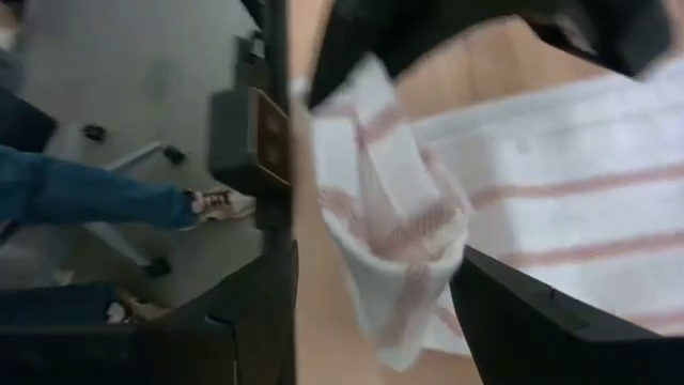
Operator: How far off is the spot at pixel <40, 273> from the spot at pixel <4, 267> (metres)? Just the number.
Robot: 0.159
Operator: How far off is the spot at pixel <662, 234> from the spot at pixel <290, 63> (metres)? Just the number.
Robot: 0.225
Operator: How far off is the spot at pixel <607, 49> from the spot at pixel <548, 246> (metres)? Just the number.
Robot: 0.092
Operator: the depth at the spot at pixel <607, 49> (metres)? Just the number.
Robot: 0.118
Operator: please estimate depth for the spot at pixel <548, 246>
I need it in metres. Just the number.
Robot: 0.169
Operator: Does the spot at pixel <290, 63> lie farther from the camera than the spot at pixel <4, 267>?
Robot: no
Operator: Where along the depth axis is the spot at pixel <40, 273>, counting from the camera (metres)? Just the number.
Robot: 1.168
